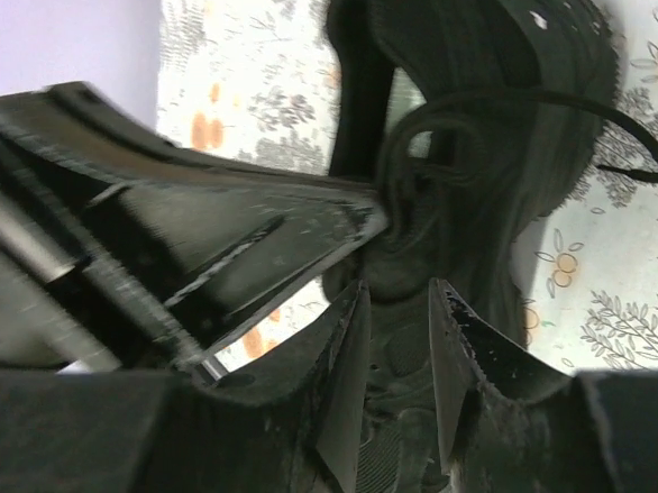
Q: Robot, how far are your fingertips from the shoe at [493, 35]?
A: 9.1 cm, roughly.
